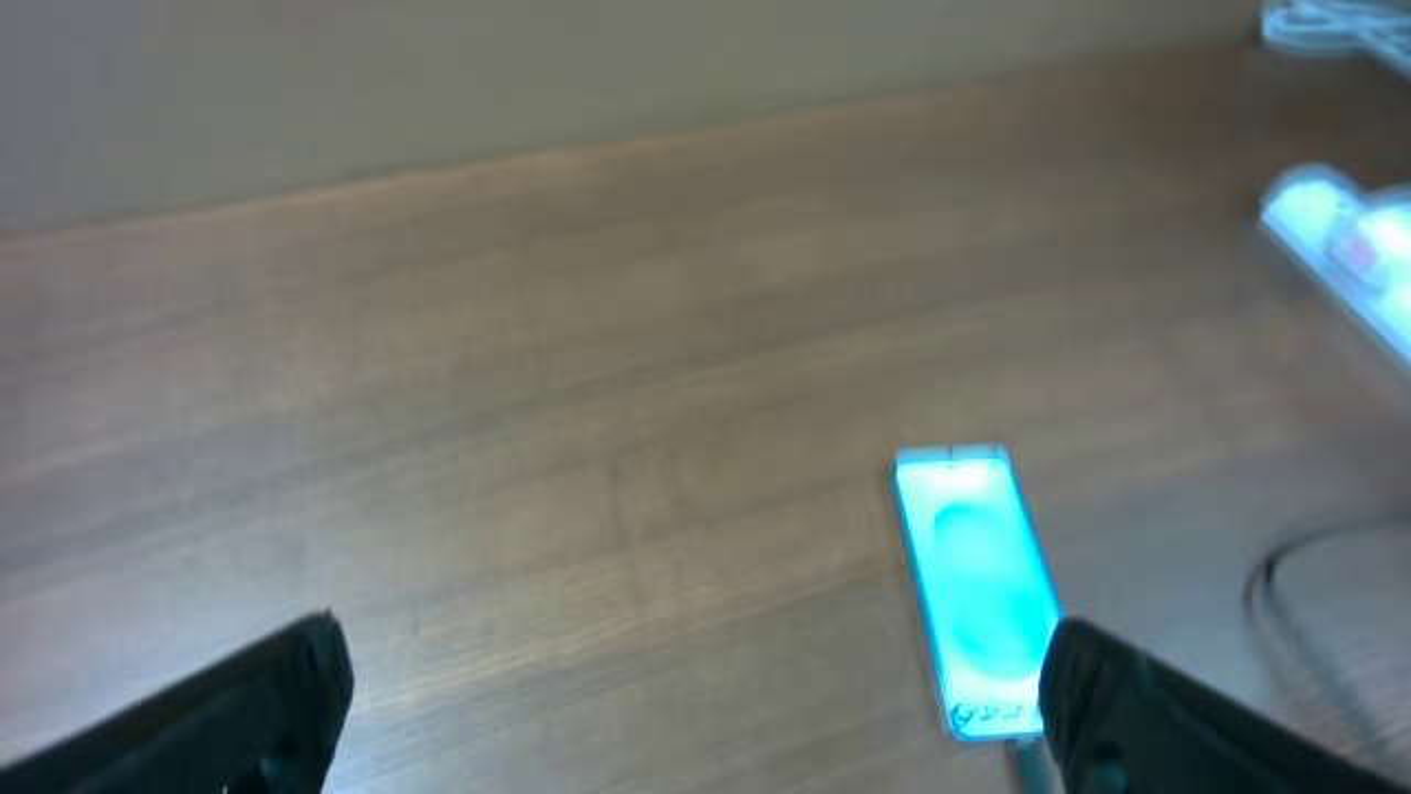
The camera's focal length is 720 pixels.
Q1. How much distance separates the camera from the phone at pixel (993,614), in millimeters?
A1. 362mm.

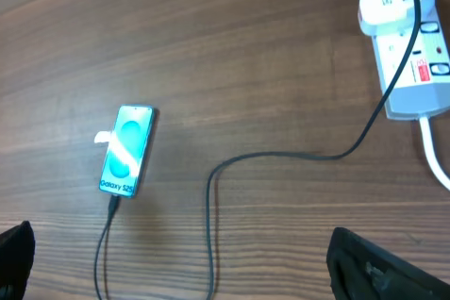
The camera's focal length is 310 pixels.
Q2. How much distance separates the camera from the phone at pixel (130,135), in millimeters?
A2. 490mm.

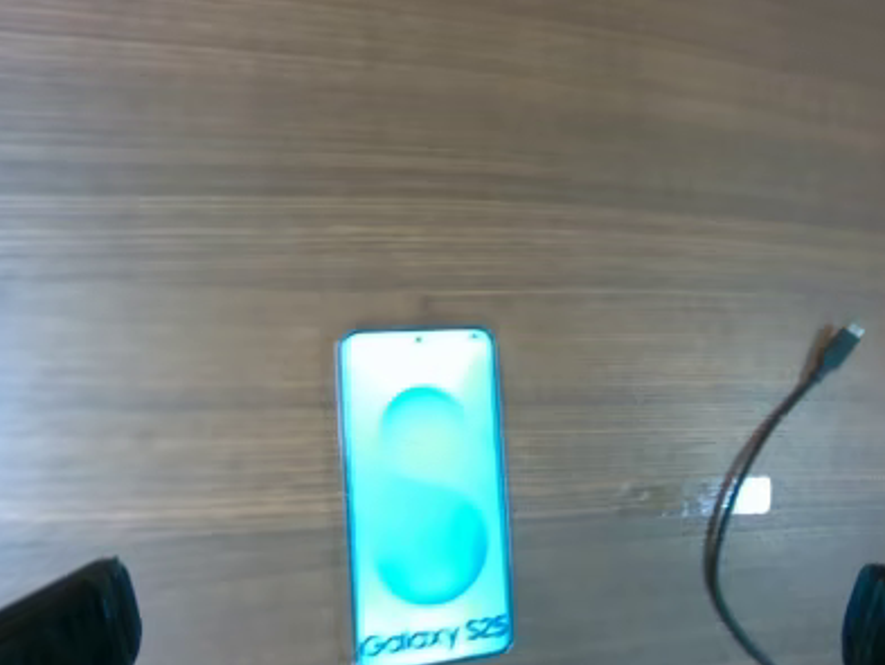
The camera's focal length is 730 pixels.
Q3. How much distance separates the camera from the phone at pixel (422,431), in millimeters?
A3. 321mm.

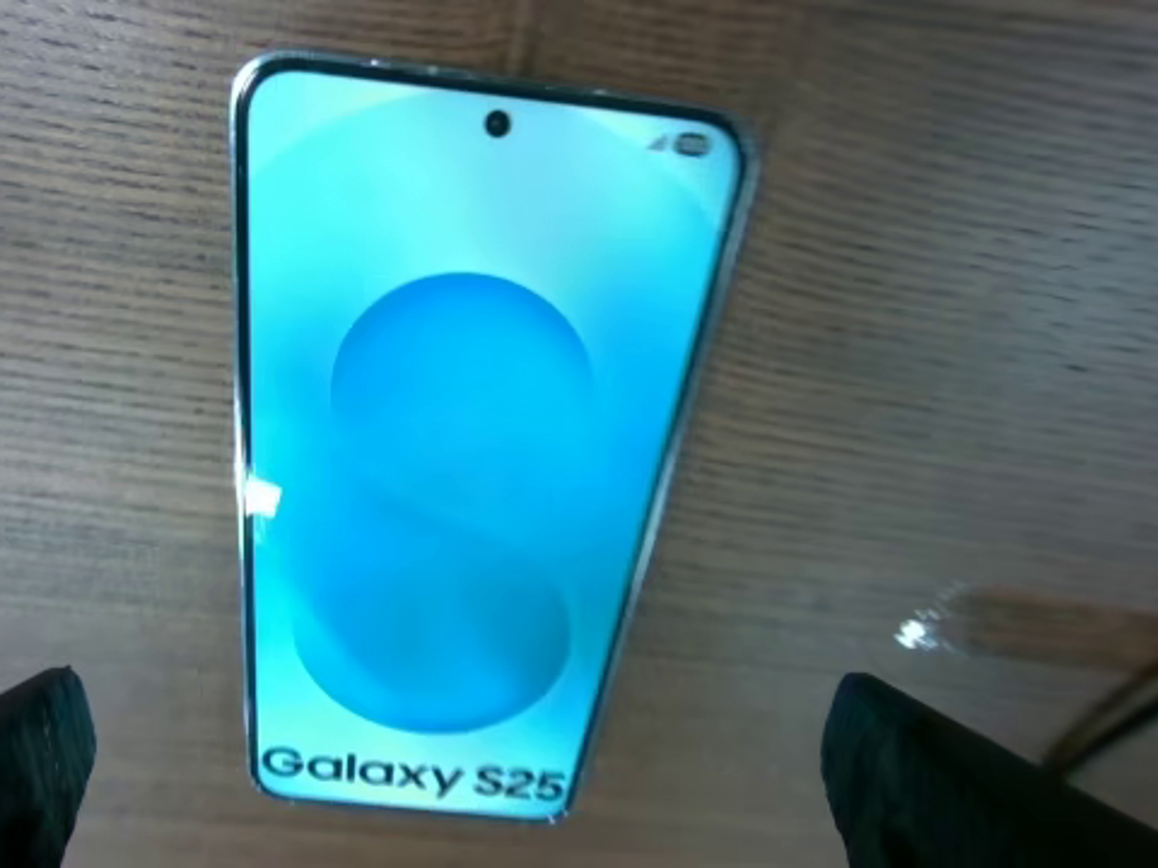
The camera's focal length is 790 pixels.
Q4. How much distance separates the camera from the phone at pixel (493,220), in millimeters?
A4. 108mm.

